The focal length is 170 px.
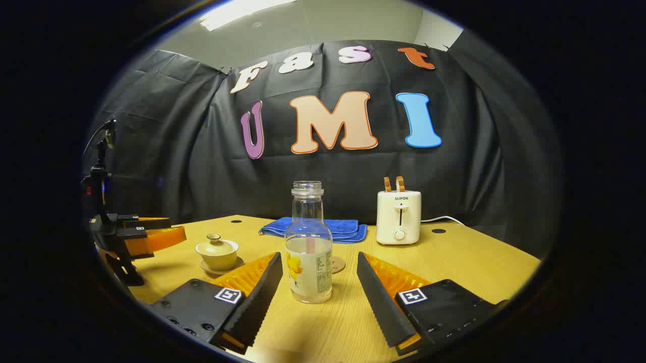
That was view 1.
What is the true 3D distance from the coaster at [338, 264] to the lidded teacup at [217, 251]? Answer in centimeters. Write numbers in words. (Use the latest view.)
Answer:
Twenty-five centimetres.
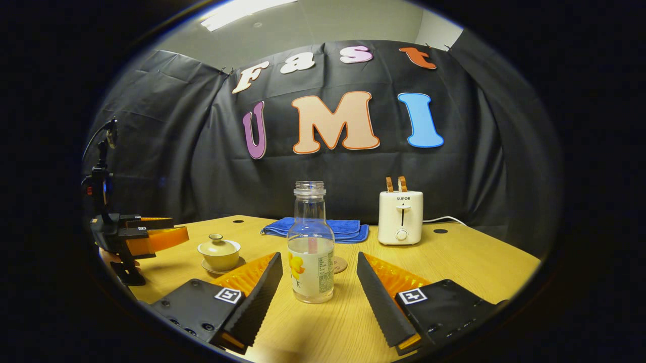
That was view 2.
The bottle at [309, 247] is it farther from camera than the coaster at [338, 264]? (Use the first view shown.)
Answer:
No.
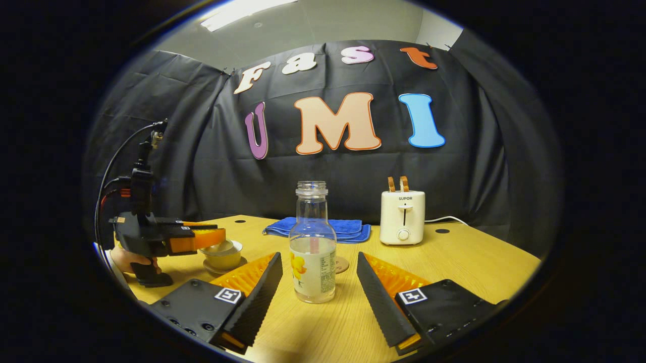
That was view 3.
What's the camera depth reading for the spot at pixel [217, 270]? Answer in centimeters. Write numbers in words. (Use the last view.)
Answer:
Twenty-two centimetres.
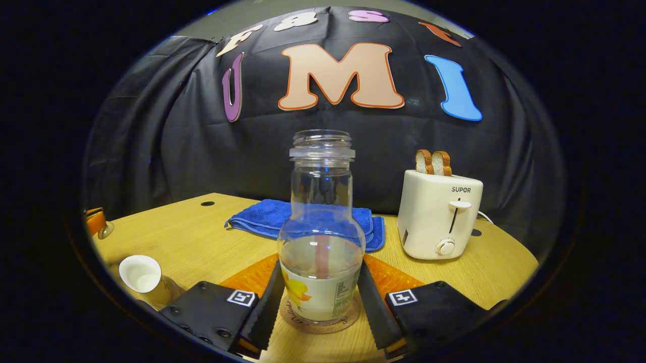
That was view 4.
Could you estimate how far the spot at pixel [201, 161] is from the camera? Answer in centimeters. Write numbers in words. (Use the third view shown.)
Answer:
Ninety-one centimetres.
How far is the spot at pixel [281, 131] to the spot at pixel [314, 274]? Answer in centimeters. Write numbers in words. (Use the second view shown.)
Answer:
Seventy-three centimetres.
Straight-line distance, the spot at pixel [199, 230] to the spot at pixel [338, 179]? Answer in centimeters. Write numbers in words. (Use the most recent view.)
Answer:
Forty-one centimetres.
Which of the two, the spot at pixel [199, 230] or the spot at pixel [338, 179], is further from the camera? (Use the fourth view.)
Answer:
The spot at pixel [199, 230].
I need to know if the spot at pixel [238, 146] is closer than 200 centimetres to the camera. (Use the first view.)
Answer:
Yes.
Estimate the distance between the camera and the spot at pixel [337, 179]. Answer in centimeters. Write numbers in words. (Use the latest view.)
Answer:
Nine centimetres.
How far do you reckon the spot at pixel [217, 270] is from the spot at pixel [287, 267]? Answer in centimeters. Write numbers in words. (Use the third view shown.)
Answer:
Fifteen centimetres.
